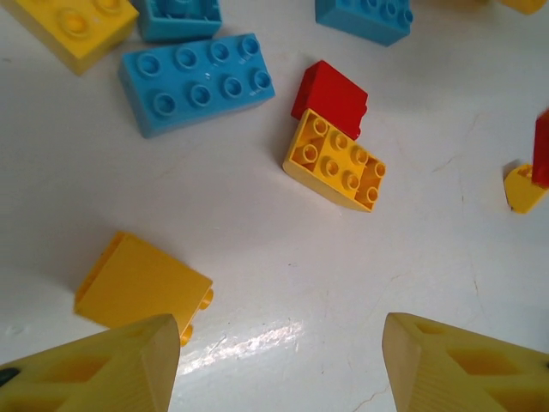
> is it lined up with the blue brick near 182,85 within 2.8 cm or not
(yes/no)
no
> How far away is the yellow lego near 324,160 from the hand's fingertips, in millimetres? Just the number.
106
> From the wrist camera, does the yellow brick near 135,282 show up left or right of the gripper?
left
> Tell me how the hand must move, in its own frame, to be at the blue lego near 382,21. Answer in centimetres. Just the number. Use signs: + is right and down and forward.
[+6.3, -8.5, +16.6]
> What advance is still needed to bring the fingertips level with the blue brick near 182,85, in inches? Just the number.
3.2
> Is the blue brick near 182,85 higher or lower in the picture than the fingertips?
higher
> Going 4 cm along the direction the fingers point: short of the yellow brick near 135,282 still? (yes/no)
no
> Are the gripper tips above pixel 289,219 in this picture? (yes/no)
no
